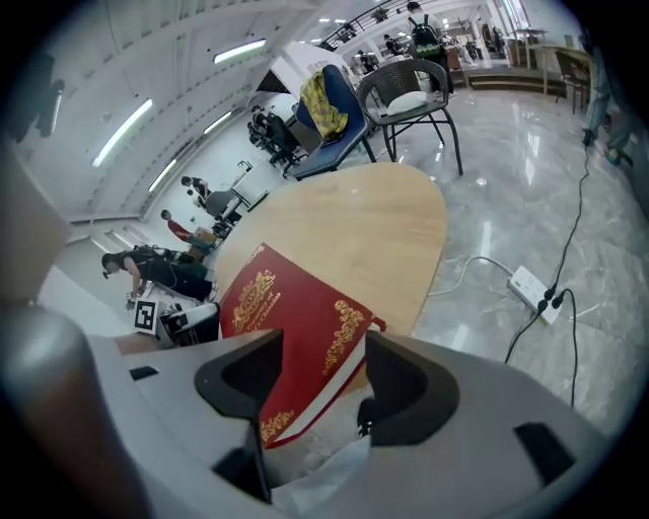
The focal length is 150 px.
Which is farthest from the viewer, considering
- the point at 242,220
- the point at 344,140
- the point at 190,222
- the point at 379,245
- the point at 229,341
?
the point at 190,222

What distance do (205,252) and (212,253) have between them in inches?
13.11

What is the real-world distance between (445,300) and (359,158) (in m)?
1.547

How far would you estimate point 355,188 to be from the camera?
0.304 m

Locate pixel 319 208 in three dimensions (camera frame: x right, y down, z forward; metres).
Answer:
(-0.012, -0.109, 0.339)

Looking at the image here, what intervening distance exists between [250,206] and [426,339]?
103.4cm

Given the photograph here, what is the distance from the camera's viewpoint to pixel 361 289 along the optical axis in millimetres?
177

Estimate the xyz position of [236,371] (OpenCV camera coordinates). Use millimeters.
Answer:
(-37, 48, 50)

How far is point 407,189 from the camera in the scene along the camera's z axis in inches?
8.59

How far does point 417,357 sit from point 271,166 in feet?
11.003

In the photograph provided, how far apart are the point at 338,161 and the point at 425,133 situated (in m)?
1.166

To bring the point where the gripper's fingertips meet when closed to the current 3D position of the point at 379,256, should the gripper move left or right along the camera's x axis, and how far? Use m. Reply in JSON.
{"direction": "right", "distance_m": 0.075}

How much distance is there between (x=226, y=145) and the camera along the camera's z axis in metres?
3.785

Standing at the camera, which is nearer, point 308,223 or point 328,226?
point 328,226

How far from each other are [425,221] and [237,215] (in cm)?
363.1

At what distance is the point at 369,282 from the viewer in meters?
0.176

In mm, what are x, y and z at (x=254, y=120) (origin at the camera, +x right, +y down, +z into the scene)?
(-1457, -2784, 2346)

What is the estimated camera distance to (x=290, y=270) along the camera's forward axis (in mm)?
194

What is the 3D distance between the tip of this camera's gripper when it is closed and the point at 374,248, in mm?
131

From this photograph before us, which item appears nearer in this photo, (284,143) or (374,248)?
(374,248)

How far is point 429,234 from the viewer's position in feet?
0.527

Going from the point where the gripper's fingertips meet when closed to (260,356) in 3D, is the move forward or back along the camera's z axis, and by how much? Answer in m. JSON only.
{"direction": "back", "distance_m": 0.040}

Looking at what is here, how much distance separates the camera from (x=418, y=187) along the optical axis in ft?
0.679

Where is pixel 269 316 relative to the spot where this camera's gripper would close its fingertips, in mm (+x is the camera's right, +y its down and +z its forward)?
(-59, 18, 62)

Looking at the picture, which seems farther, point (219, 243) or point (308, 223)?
point (219, 243)

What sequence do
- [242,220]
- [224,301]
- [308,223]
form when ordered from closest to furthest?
[224,301]
[308,223]
[242,220]

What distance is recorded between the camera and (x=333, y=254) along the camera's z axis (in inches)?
9.28
